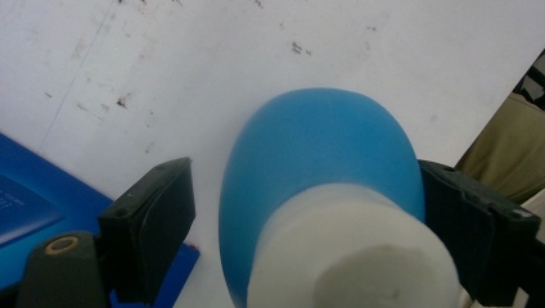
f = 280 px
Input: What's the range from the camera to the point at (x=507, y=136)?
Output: Looking through the camera, the point at (x=507, y=136) is about 34.2 centimetres away.
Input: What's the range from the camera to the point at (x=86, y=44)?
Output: Looking through the camera, the point at (x=86, y=44) is about 21.5 centimetres away.
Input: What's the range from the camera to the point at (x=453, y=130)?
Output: Looking through the camera, the point at (x=453, y=130) is about 22.8 centimetres away.
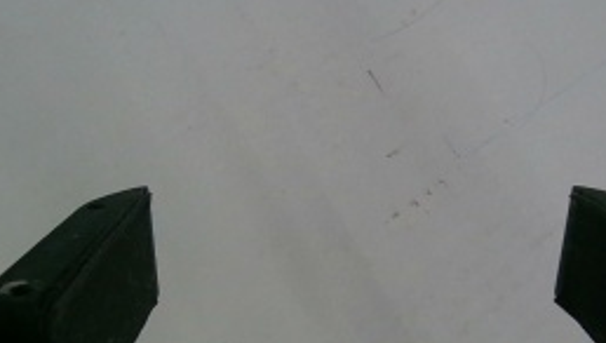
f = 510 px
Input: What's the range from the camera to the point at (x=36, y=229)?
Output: Looking through the camera, the point at (x=36, y=229) is about 25.6 centimetres away.
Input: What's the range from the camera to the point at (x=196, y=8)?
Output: Looking through the camera, the point at (x=196, y=8) is about 28.1 centimetres away.
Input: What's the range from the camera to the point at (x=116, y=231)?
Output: Looking through the camera, the point at (x=116, y=231) is about 8.0 centimetres away.
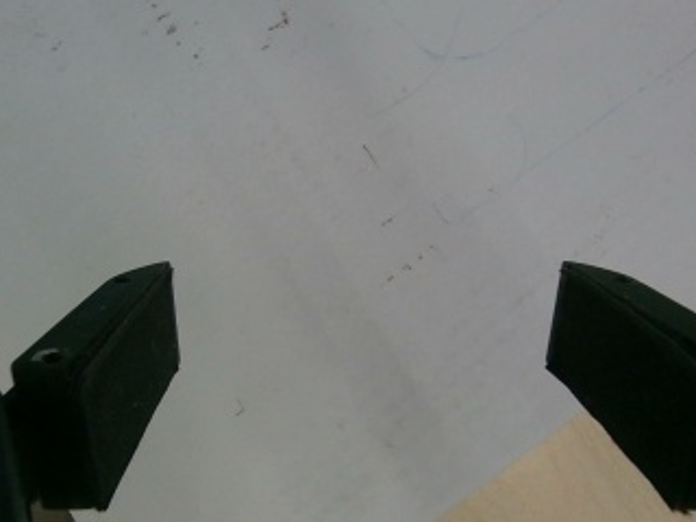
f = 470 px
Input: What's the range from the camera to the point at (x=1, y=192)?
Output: Looking through the camera, the point at (x=1, y=192) is about 25.4 centimetres away.
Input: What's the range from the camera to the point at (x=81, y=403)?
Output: Looking through the camera, the point at (x=81, y=403) is about 6.0 centimetres away.
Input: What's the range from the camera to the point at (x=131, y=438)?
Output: Looking through the camera, the point at (x=131, y=438) is about 7.6 centimetres away.
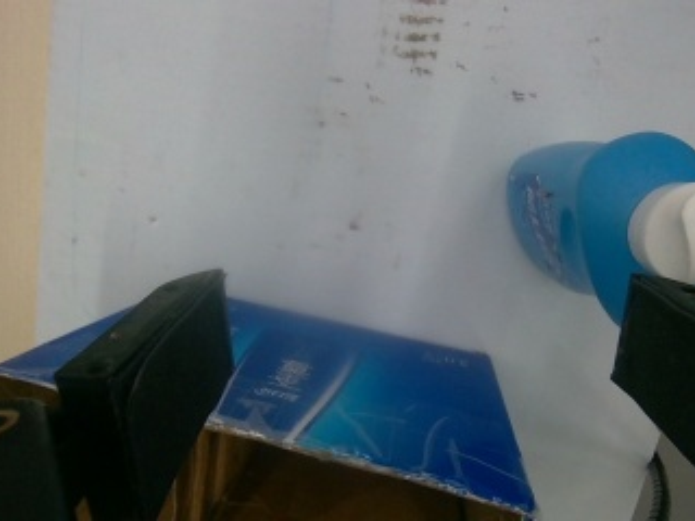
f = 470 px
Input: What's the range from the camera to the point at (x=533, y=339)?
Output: Looking through the camera, the point at (x=533, y=339) is about 34.2 centimetres away.
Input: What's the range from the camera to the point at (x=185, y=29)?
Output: Looking through the camera, the point at (x=185, y=29) is about 34.3 centimetres away.
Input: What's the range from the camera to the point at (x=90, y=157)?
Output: Looking through the camera, the point at (x=90, y=157) is about 37.0 centimetres away.
